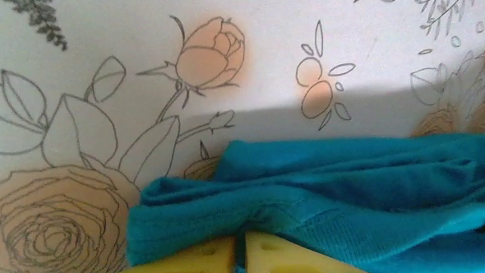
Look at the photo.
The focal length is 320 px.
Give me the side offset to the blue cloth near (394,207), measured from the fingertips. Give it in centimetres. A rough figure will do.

5 centimetres to the right

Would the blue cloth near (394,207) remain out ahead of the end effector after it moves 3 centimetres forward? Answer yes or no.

No

